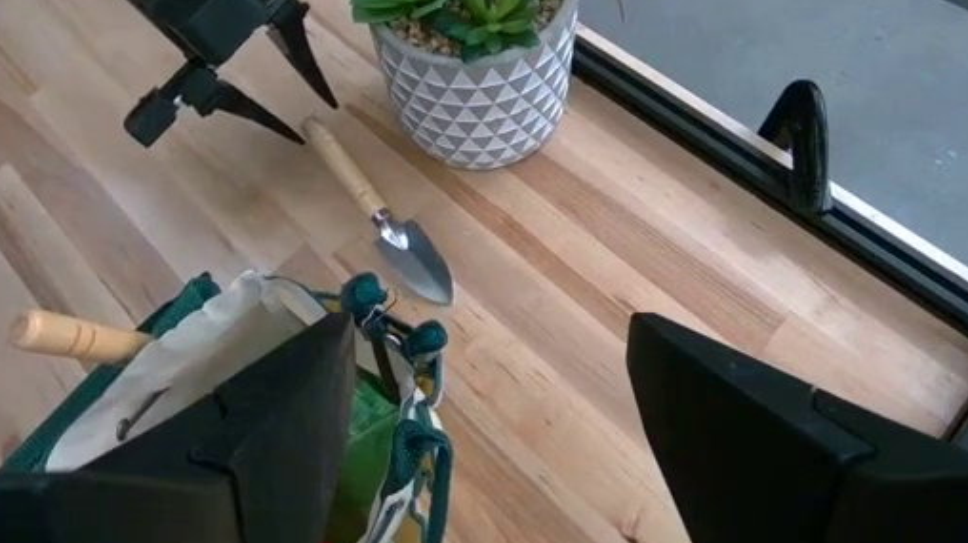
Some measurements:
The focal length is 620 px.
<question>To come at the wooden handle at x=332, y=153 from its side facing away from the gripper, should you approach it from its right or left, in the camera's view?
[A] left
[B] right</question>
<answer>[A]</answer>
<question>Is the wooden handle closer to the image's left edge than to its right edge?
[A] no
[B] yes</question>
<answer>[B]</answer>
